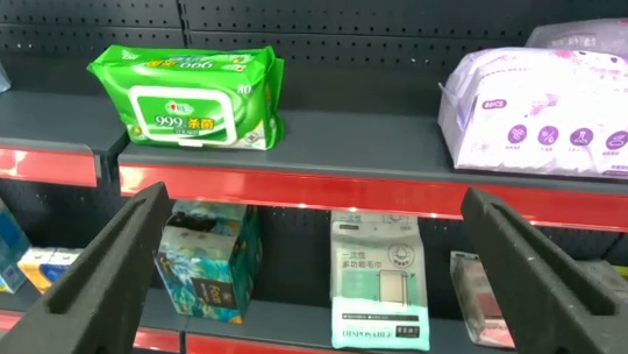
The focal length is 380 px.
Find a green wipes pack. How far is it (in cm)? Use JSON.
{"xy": [194, 97], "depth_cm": 39.7}
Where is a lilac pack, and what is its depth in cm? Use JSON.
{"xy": [549, 111], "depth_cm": 36.8}
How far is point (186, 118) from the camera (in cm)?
41.7
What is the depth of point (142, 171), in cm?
44.0
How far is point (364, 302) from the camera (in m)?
0.688
